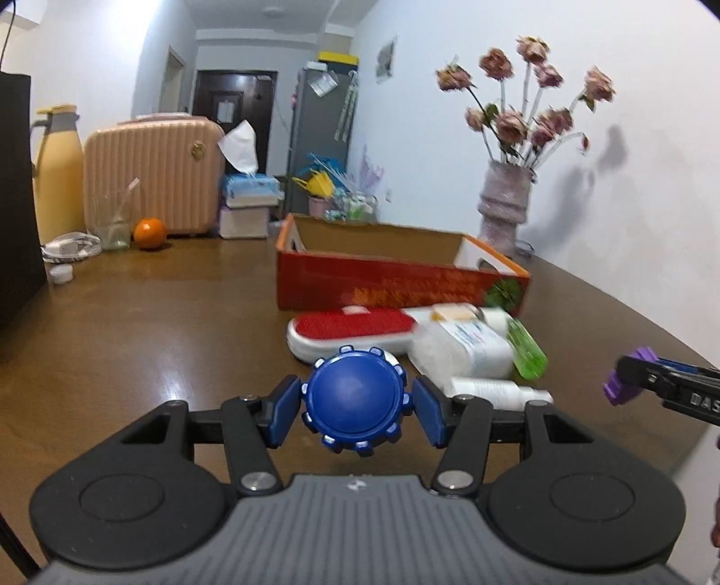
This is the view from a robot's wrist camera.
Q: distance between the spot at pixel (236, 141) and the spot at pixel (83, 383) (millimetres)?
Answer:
536 millimetres
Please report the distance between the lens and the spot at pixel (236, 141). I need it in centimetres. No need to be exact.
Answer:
58 centimetres
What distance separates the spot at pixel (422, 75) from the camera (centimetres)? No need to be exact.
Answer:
158 centimetres
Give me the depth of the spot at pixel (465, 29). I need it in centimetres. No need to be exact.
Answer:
112 centimetres
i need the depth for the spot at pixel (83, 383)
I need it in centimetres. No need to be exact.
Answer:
20 centimetres
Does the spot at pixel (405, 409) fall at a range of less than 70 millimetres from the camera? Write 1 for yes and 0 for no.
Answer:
0
